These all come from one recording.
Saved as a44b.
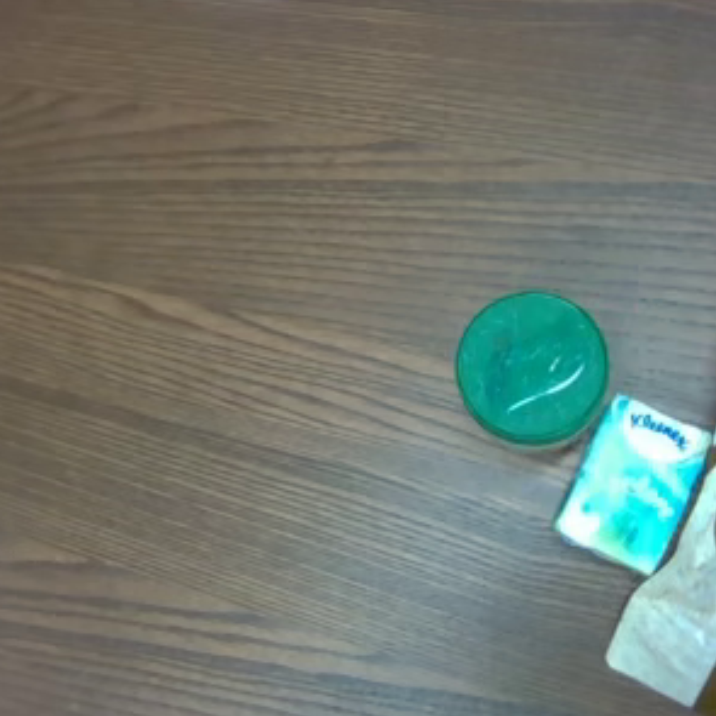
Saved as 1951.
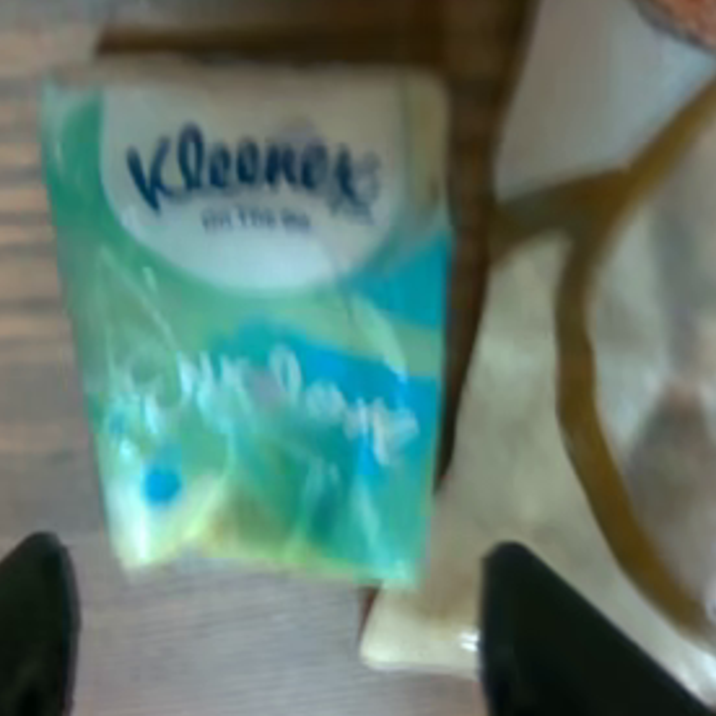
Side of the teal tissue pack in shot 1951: left.
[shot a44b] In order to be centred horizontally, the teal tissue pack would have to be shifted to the left.
